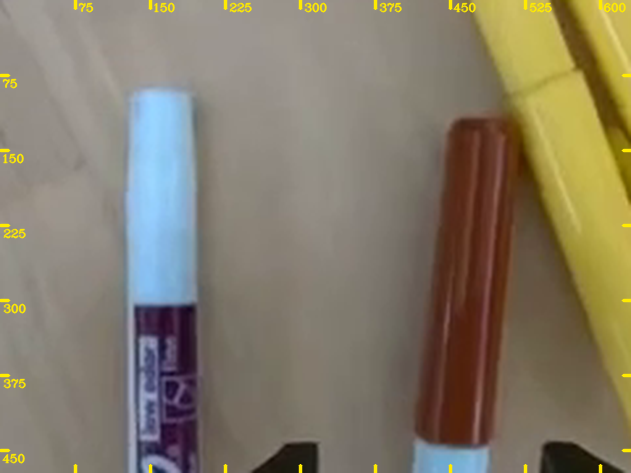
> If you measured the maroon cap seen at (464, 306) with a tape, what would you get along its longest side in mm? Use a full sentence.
In real life, the maroon cap seen at (464, 306) is about 45 mm long.
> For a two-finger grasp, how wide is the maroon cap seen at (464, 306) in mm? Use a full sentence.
The breadth of the maroon cap seen at (464, 306) is about 10 mm.
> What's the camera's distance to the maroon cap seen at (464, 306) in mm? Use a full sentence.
Seen from the camera, the maroon cap seen at (464, 306) lies at a depth of 117 mm.
